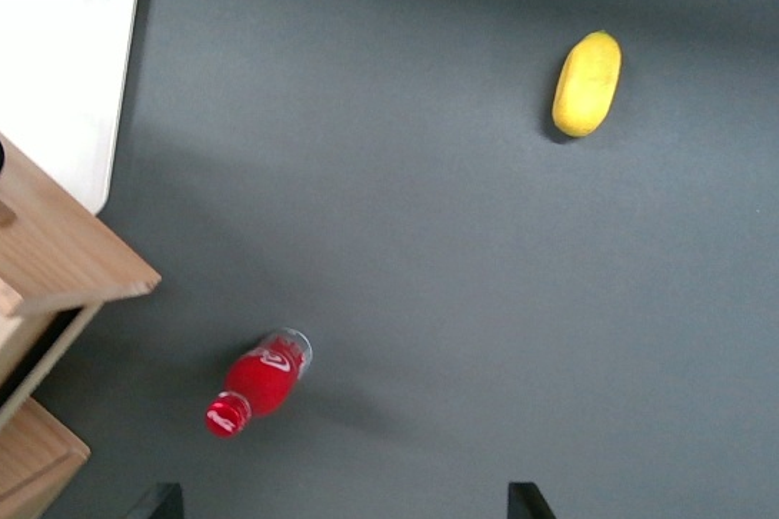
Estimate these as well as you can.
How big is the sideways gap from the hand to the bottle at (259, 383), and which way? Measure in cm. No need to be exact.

left: 8

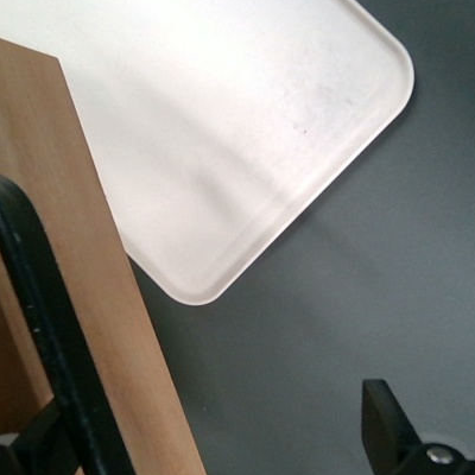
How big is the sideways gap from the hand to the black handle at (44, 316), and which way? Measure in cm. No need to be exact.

left: 4

